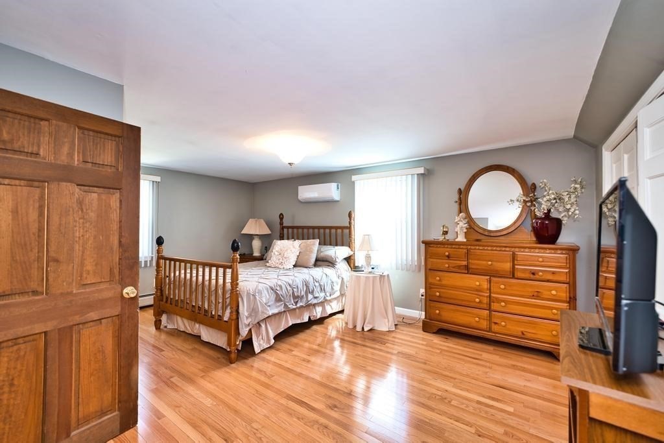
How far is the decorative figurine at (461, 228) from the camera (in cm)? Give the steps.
Edges: (461, 213), (462, 241)
Real size ≈ 34.9 cm
Apparent size = √((462 - 461)² + (241 - 213)²) = 28 px
Focal length ≈ 260 px
Distance = focal length · real size / apparent size = 260 · 34.9 / 28 = 324.1 cm
